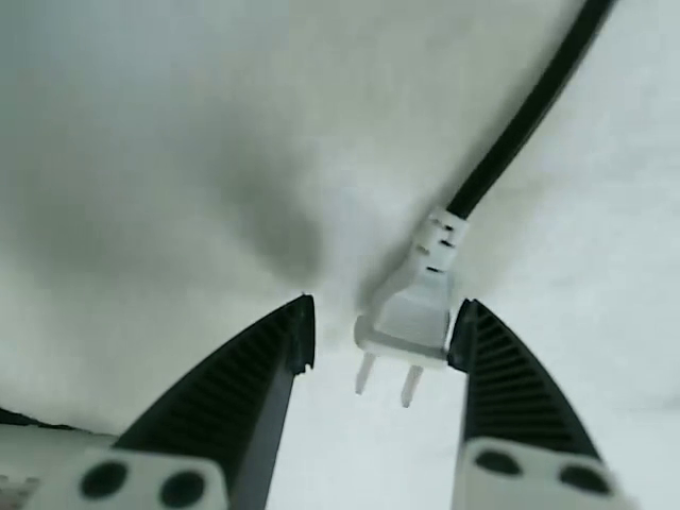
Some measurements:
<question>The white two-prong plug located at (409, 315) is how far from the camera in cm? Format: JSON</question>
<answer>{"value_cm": 12.3}</answer>
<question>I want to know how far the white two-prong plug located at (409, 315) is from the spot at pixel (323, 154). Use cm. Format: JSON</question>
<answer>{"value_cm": 4.6}</answer>
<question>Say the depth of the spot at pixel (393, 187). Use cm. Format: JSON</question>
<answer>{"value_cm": 11.5}</answer>
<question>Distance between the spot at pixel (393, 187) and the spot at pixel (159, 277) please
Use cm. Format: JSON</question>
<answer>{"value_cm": 6.7}</answer>
